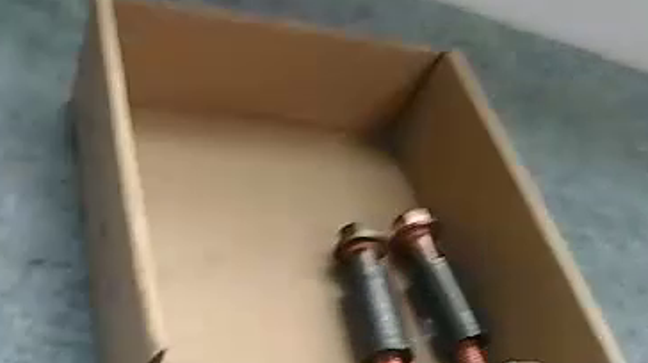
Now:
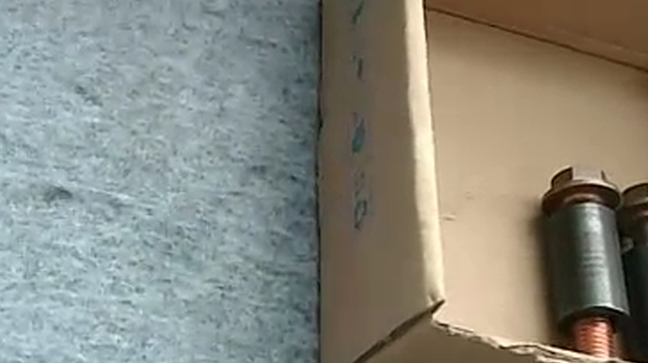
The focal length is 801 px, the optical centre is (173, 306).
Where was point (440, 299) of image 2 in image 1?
[162, 348]
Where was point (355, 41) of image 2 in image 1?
[93, 149]
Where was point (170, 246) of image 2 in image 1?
out of view
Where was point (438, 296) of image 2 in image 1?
[161, 346]
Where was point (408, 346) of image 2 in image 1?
out of view
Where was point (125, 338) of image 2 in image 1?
out of view
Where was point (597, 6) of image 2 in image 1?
[291, 91]
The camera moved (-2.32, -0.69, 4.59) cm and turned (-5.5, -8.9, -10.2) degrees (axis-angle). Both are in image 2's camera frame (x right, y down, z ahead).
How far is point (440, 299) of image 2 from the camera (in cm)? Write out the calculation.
Same point in image 1: (162, 348)
Lens distortion: small
With the camera's turn undone = (162, 348) rotated by (5.5, 8.9, 10.2) degrees = (286, 280)
Parallax in x = 286 - 440 = -154 px
Pixels from centre = 286 - 173 = 113 px
Depth = (focal length × move right - pixels from centre × move ahead) / parallax = (801 × (-2.32) - 113 × 4.59) / (-154) = (-1858.32 - 518.67) / (-154) = -2376.99 / (-154) = 15.4 cm
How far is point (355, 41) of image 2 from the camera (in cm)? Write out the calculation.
Same point in image 1: (93, 149)
Lens distortion: small
With the camera's turn undone = (93, 149) rotated by (5.5, 8.9, 10.2) degrees = (253, 67)
Parallax in x = 253 - 355 = -102 px
Pixels from centre = 253 - 173 = 80 px
Depth = (focal length × move right - pixels from centre × move ahead) / parallax = (801 × (-2.32) - 80 × 4.59) / (-102) = (-1858.32 - 367.2) / (-102) = -2225.52 / (-102) = 21.8 cm
